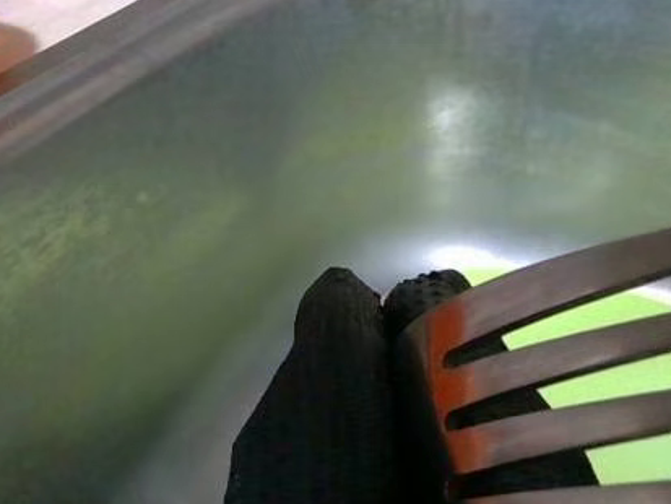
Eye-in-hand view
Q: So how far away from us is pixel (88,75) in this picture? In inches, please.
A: 8.8
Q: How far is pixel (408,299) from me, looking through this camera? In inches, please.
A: 3.3
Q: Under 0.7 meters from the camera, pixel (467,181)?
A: Yes
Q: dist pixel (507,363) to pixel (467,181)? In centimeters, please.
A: 25.2
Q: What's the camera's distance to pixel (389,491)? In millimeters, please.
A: 62
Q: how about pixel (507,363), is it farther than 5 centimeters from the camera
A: Yes
